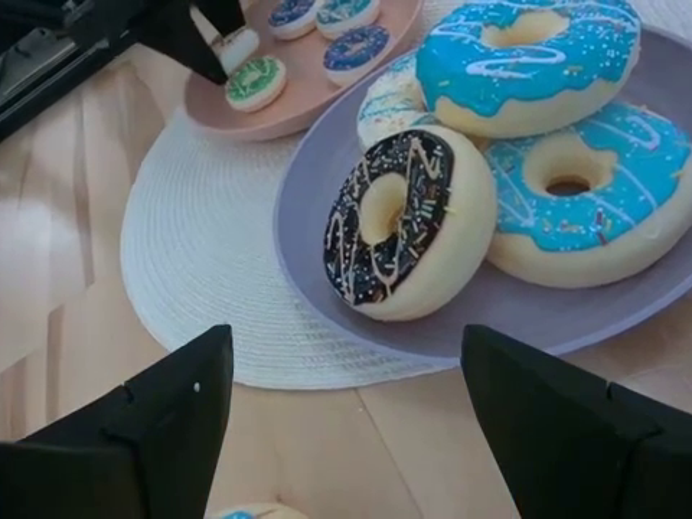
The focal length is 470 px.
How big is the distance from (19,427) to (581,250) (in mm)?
309

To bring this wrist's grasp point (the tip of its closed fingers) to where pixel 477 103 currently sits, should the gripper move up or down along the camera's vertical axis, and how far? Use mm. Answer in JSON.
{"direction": "up", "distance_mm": 79}

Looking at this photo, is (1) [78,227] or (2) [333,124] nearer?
(2) [333,124]

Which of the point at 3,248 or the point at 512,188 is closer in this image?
the point at 512,188

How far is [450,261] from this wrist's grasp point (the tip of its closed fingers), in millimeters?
70

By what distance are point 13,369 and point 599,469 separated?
34.7 cm

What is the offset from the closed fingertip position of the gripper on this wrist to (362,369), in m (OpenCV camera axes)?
(0.006, 0.028, 0.094)

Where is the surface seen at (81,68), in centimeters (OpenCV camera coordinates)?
(-32.5, -23.5, 54.6)

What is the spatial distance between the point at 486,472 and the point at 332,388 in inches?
2.70

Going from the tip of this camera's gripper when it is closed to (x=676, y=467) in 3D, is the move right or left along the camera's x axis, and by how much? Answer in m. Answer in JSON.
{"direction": "right", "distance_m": 0.037}

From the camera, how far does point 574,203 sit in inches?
6.84

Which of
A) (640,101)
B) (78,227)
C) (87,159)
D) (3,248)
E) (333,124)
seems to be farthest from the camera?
(87,159)

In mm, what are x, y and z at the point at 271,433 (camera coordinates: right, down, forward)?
(-33, 76, 203)

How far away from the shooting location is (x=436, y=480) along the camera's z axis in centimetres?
17.0

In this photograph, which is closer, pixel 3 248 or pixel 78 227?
pixel 78 227

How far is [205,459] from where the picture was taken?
8.4cm

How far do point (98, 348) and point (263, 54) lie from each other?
10.48 inches

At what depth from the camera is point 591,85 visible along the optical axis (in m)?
0.176

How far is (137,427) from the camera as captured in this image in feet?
0.196

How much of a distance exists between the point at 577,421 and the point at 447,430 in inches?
4.50

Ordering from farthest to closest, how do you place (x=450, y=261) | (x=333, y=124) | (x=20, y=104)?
(x=20, y=104) → (x=333, y=124) → (x=450, y=261)

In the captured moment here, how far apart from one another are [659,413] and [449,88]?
0.489 ft

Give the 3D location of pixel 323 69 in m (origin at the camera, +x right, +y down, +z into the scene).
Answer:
(-0.017, -0.136, 0.336)

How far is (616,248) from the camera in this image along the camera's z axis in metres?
0.165

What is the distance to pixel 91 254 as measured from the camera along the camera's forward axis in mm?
336

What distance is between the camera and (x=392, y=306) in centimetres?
18.0

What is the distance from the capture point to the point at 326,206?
25.9cm
